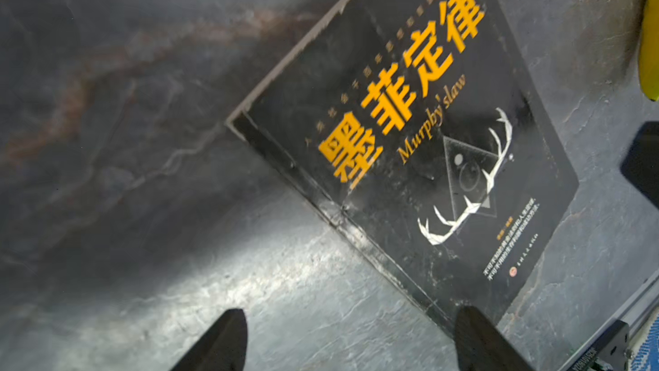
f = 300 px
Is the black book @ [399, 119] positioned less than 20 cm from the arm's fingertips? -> yes
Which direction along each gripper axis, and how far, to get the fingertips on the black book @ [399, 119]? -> 2.9 cm to the right, 3.4 cm up, 8.2 cm forward
